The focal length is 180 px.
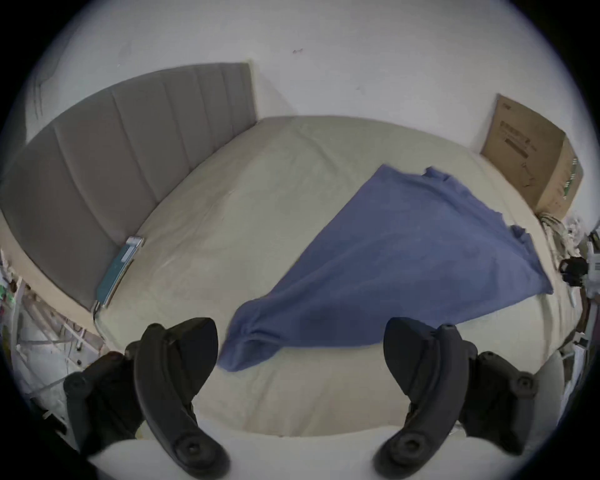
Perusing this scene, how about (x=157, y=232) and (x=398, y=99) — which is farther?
(x=398, y=99)

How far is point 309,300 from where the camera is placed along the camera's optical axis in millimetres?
202

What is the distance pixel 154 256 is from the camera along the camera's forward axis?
262 millimetres

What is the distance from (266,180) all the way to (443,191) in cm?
40.5

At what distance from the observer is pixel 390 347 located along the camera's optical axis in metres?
0.08

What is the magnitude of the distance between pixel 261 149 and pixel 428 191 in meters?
0.49

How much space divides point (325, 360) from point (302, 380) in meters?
0.03

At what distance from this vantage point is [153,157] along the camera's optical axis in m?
0.32

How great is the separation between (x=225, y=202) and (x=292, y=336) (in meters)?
0.29

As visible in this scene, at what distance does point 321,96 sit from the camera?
2.481ft

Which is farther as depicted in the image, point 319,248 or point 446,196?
point 446,196

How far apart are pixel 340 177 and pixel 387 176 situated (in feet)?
0.39

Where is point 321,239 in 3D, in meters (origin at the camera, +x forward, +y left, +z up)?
(0.266, -0.031, 0.002)

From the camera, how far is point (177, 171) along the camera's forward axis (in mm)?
411

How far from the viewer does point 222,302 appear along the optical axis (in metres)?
0.21

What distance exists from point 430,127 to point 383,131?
454 mm

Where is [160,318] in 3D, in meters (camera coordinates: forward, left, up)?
(0.189, 0.202, -0.113)

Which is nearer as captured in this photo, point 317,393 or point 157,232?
point 317,393

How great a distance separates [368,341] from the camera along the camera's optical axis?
170mm

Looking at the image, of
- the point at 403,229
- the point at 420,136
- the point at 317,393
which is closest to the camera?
the point at 317,393

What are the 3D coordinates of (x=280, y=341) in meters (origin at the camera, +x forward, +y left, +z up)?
(0.174, 0.021, -0.110)

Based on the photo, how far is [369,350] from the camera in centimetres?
16.5

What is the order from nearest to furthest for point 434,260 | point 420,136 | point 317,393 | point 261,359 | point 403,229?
point 317,393
point 261,359
point 434,260
point 403,229
point 420,136
